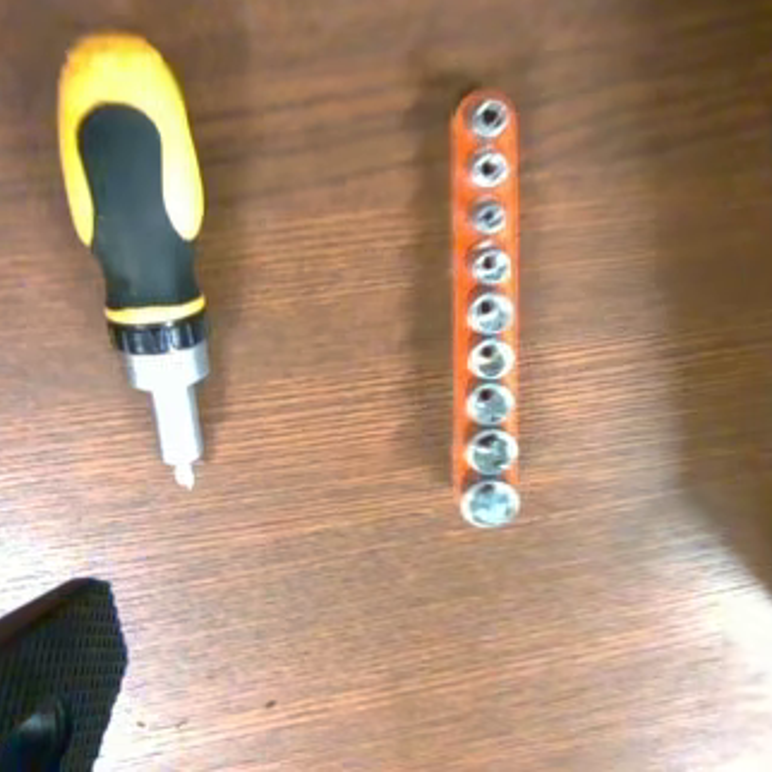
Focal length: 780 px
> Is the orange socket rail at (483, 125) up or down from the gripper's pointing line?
Up.
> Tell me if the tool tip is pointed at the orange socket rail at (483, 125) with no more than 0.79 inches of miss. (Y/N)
N.
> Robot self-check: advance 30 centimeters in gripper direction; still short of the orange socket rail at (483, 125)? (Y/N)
N.
